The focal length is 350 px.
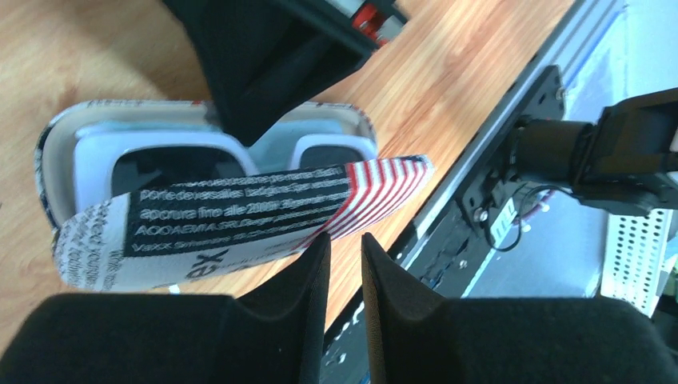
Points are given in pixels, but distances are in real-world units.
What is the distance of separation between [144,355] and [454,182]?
307mm

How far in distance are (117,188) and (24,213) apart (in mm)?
45

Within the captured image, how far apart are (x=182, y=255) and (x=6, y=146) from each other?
92 millimetres

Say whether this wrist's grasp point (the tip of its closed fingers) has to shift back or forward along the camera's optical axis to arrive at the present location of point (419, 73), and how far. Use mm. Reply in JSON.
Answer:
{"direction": "forward", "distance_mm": 104}

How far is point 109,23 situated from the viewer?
0.456 ft

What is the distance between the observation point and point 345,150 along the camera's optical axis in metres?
0.194

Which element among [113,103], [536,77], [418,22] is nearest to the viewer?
[113,103]

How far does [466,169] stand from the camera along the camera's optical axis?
31.9cm

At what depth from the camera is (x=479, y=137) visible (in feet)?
1.066

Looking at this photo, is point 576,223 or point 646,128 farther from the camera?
point 576,223

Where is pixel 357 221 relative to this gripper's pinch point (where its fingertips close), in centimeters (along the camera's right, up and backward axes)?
(0.6, 0.8, 0.9)

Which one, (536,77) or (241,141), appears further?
(536,77)

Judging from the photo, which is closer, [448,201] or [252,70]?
[252,70]

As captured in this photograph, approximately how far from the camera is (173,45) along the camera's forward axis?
0.507 feet

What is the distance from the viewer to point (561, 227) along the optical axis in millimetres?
498

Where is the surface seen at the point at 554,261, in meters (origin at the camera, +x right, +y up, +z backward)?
(0.313, -0.098, -0.512)

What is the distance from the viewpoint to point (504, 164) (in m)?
0.339

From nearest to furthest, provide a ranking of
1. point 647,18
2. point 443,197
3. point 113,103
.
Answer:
1. point 113,103
2. point 443,197
3. point 647,18

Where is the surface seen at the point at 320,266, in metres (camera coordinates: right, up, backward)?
(-0.008, -0.021, -0.105)

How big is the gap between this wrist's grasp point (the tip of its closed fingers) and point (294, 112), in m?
0.073

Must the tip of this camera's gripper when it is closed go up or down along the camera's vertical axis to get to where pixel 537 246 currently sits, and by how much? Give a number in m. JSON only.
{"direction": "down", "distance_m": 0.049}

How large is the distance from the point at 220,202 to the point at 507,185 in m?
0.330

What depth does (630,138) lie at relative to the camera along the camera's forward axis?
24.9cm

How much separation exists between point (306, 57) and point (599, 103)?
0.523 m

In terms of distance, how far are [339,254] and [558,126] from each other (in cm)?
23.6

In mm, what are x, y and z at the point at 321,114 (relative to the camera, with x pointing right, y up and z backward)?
(-13, 45, -192)

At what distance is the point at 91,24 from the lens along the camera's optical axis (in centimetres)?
13.6
